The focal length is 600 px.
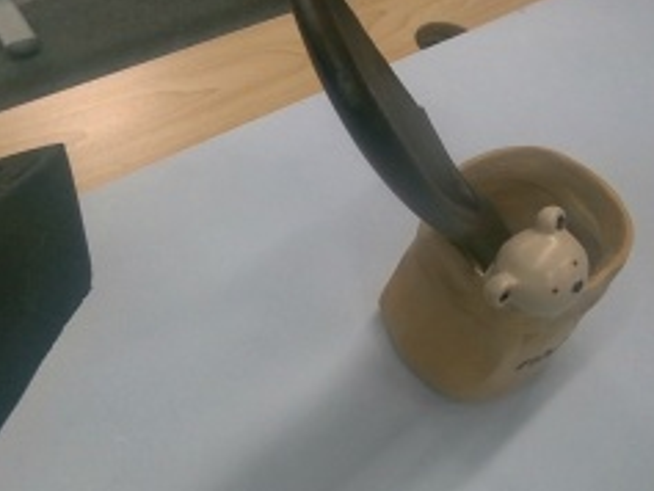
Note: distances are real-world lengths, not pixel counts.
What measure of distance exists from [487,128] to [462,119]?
16mm

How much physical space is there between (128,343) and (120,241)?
53mm

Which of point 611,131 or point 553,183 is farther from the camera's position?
point 611,131

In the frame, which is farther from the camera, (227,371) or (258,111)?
(258,111)

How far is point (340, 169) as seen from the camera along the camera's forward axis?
32.3 cm

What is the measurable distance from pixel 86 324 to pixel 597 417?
22.2cm

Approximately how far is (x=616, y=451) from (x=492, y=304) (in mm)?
119

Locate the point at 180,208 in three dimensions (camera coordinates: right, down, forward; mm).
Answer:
(-72, -19, 298)

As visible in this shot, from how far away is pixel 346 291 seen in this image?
0.920 feet

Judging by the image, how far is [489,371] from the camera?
0.225m

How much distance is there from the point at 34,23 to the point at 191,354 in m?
1.346

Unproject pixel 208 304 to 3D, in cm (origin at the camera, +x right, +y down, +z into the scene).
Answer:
(-5.3, 2.6, 26.9)

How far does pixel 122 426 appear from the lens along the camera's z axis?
0.772 feet

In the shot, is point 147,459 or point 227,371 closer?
point 147,459

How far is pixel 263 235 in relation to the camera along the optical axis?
0.294 m

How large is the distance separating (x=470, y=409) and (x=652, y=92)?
0.272 m

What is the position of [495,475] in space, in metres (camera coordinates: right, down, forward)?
(0.067, 0.091, 0.238)

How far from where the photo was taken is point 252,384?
9.85 inches

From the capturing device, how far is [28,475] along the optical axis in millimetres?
222

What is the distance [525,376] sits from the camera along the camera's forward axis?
0.243 metres

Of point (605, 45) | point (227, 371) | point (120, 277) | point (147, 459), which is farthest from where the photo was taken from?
point (605, 45)

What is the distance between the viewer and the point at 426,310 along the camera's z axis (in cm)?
22.8

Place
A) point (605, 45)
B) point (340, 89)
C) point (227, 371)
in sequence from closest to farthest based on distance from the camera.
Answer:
point (340, 89), point (227, 371), point (605, 45)
